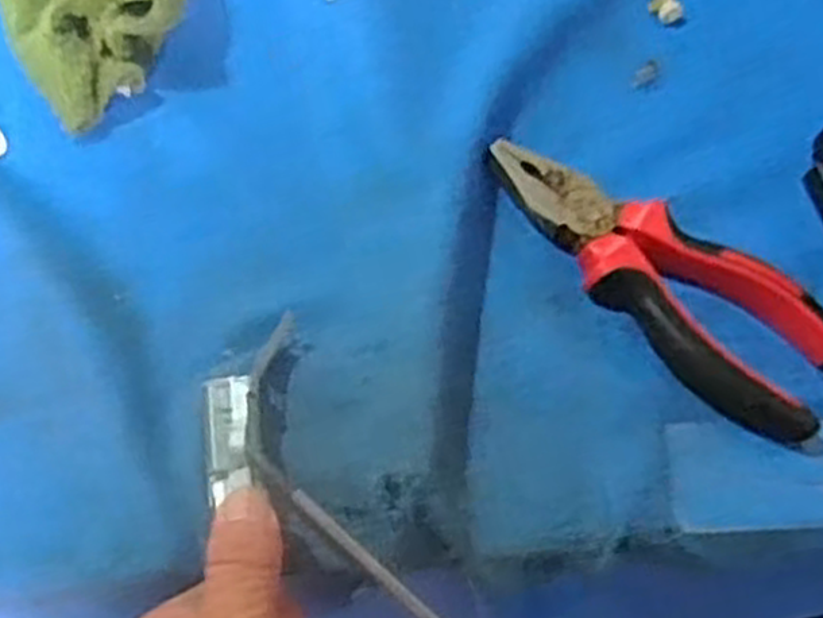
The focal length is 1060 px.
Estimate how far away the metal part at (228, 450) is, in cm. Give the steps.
Edge pixels: (219, 377), (223, 501)
Actual size ≈ 4.3 cm
Size in the image = √((223 - 219)² + (501 - 377)²) = 124 px
Depth = focal length · actual size / size in the image = 1060 · 4.3 / 124 = 36.8 cm
